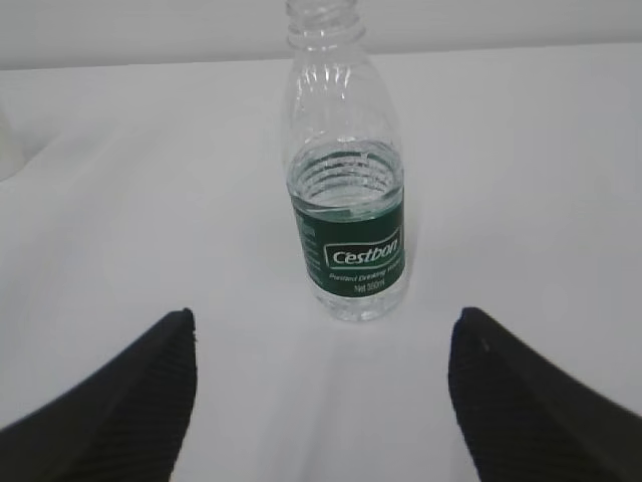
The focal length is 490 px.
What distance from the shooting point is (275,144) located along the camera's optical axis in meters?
0.45

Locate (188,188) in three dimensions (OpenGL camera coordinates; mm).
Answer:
(-114, 29, -415)

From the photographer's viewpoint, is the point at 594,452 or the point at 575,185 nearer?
the point at 594,452

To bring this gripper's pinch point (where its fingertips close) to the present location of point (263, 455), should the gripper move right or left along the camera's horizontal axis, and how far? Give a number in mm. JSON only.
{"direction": "left", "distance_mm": 27}

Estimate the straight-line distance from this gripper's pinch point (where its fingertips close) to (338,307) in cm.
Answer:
15.7

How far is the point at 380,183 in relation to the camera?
0.756ft

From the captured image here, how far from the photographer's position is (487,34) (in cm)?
54.3

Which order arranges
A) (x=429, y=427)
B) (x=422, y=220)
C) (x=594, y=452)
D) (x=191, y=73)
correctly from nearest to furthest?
(x=594, y=452), (x=429, y=427), (x=422, y=220), (x=191, y=73)

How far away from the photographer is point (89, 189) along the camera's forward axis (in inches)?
17.06

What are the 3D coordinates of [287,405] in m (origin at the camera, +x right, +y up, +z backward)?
(-0.018, -0.093, -0.253)

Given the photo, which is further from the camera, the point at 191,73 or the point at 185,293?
the point at 191,73

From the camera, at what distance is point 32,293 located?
34.3 centimetres

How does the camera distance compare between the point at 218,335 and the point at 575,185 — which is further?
the point at 575,185

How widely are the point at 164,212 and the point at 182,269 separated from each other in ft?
0.24

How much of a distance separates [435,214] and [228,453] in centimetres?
20.2

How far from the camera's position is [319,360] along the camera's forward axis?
10.64 inches

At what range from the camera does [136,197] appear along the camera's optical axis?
41.4 cm

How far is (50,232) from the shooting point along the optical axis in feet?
1.29

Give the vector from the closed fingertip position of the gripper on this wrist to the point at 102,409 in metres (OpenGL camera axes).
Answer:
(-0.033, -0.003, 0.044)

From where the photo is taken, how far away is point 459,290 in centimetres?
29.2

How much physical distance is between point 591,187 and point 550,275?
92 mm

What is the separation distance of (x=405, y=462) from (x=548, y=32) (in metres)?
0.48

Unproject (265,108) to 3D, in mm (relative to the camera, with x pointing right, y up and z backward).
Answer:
(-59, 116, -503)

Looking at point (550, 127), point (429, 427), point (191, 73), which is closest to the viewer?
point (429, 427)

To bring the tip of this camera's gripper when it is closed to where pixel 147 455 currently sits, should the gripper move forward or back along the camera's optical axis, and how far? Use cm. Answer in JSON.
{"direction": "back", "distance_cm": 3.0}

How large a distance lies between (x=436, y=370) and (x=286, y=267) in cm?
11.9

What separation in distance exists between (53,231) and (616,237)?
40.4 centimetres
